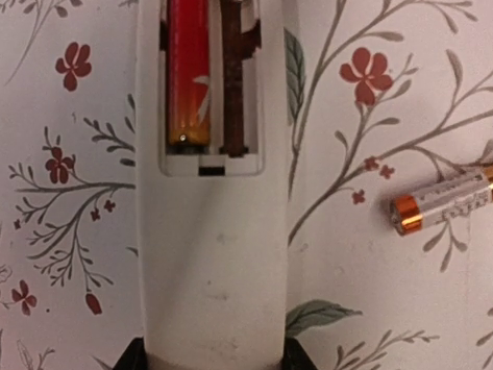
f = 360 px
In this photo, with respect to the red battery near (188, 108), does the gold battery near (444, 200) appear left or right? right
If the gripper travels 35 mm the way it's pointing, do its fingertips stop short of the point level with the red battery near (188, 108)? Reply YES or NO. NO
Relative to the gold battery near (444, 200), is the red battery near (188, 108) up or down in the image? up
